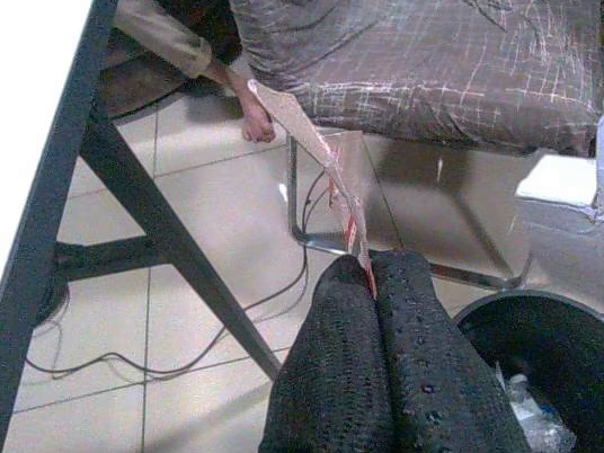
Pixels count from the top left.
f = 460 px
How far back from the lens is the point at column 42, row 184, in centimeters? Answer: 18.0 centimeters
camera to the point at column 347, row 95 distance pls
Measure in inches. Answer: 24.3 inches
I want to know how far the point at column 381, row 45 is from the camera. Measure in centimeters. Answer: 65.6 centimeters
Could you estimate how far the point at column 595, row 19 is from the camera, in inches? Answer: 24.4 inches
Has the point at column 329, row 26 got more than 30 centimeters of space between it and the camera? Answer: yes
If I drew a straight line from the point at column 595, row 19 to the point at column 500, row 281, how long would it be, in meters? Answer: 0.445 meters
